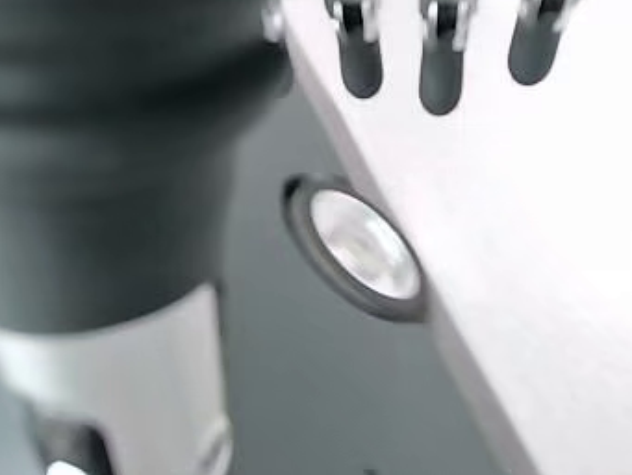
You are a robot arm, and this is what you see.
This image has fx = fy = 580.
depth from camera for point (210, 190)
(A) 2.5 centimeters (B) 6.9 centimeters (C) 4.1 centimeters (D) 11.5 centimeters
B

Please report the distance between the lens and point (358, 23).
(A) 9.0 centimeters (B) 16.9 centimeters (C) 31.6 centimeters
B

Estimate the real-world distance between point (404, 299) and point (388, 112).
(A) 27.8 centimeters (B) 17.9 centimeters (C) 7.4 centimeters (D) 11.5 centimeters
A

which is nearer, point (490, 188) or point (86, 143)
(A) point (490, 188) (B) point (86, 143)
B

